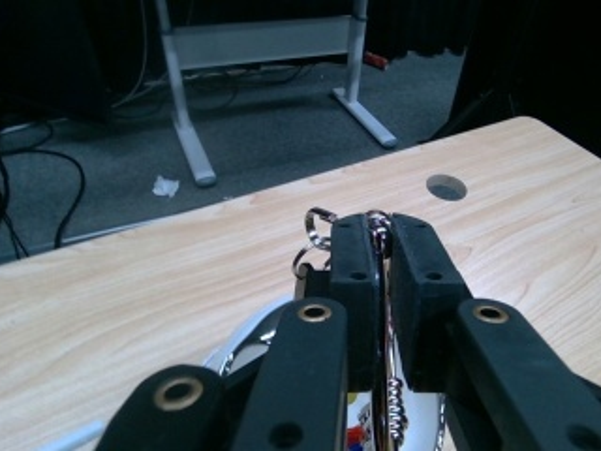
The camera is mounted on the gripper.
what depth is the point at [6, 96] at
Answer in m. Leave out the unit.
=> 1.58
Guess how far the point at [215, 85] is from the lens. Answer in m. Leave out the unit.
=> 1.90
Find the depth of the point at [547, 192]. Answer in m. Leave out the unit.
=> 0.48
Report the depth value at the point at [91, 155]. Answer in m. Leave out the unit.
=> 1.51
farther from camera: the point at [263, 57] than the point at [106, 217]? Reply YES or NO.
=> YES
